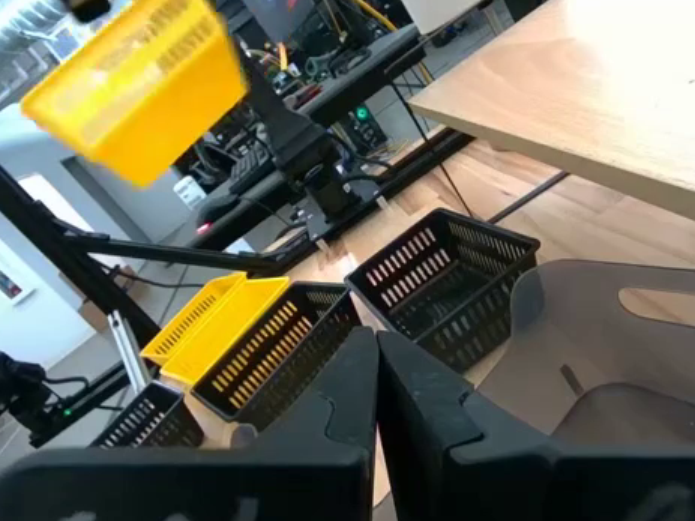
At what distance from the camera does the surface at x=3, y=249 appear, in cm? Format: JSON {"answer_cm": 409.7}
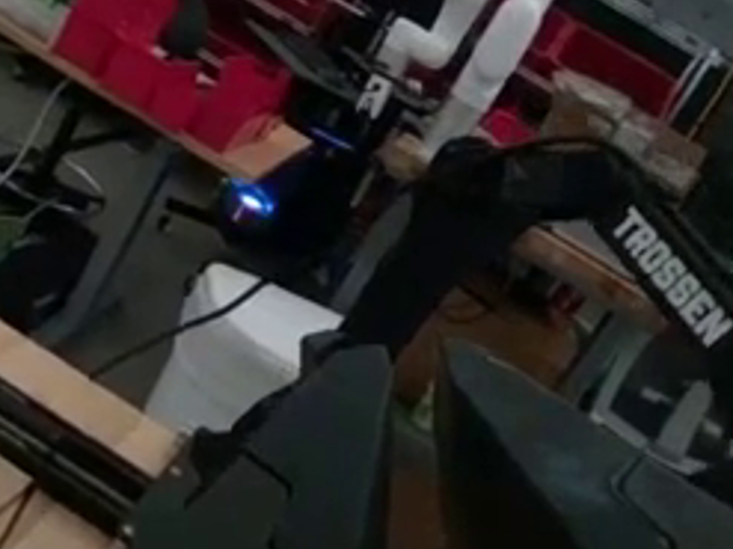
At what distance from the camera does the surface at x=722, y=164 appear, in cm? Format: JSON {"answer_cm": 476.3}
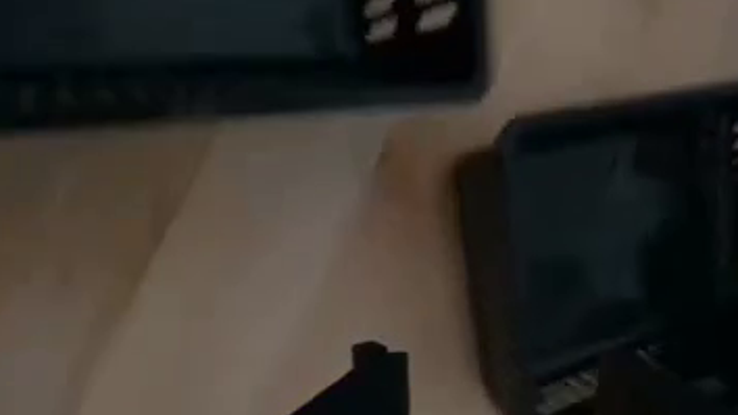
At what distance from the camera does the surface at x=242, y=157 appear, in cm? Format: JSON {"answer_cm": 20.3}
